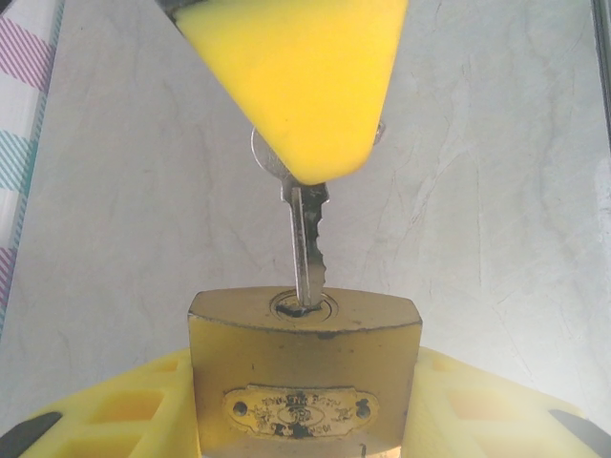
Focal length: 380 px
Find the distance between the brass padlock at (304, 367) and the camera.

7.0 centimeters

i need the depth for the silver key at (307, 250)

7.7 centimeters

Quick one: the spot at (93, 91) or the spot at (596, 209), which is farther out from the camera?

the spot at (93, 91)

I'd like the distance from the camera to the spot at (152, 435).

5.7 centimeters

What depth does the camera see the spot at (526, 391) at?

6.5 centimeters

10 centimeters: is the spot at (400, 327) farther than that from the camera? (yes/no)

no

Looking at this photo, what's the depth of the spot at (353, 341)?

7.0 centimeters

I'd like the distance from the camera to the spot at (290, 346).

6.9 centimeters

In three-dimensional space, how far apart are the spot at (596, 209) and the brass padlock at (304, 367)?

30.3 centimeters

